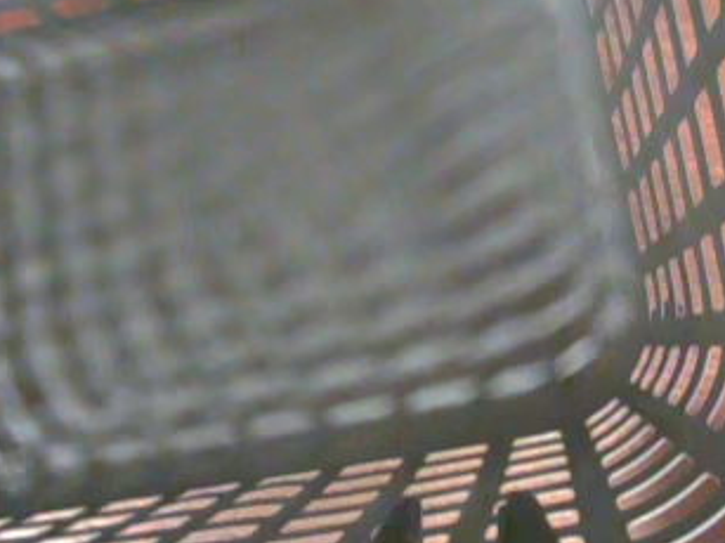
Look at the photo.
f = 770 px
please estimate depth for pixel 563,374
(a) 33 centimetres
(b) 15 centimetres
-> (a)
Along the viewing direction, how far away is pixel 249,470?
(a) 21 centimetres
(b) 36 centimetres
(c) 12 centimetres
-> (b)
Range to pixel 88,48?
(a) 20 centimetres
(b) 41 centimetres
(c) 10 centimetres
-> (b)
